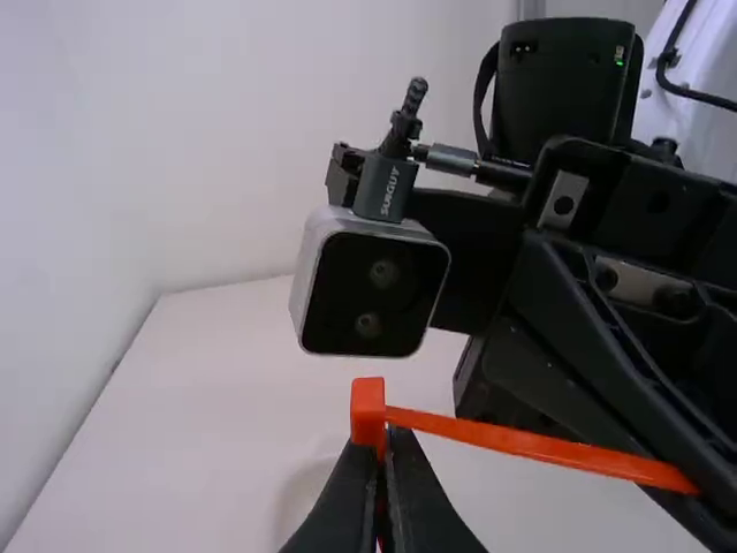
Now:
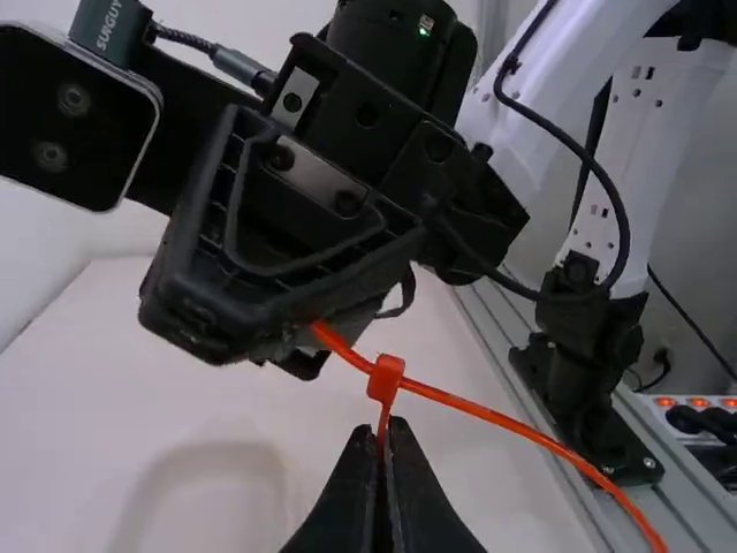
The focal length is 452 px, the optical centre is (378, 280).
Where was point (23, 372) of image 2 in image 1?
[130, 407]
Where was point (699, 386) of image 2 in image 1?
out of view
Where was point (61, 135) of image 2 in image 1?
moved
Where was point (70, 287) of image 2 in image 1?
[148, 322]
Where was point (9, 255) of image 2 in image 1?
[97, 297]
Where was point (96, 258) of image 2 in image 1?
[164, 292]
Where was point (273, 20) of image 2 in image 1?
[317, 44]
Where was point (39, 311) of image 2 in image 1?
[125, 348]
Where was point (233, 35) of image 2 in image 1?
[279, 63]
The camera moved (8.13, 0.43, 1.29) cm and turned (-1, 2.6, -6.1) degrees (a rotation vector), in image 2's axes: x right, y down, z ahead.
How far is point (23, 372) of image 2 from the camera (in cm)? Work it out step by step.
Match in image 1: (130, 407)
Lens distortion: small
Without the rotation = (130, 407) rotated by (1, -2.6, 6.1) degrees = (92, 373)
Shift in x = 92 - 23 = 69 px
Pixels from centre = 92 - 378 = -286 px
Depth = (focal length × move right - pixels from centre × move ahead) / shift = (452 × 8.13 - (-286) × 1.29) / 69 = (3674.76 - (-368.94)) / 69 = 4043.7 / 69 = 58.6 cm
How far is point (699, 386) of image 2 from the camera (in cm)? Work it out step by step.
Match in image 1: out of view, so can't triangulate
Depth ≈ 132.7 cm
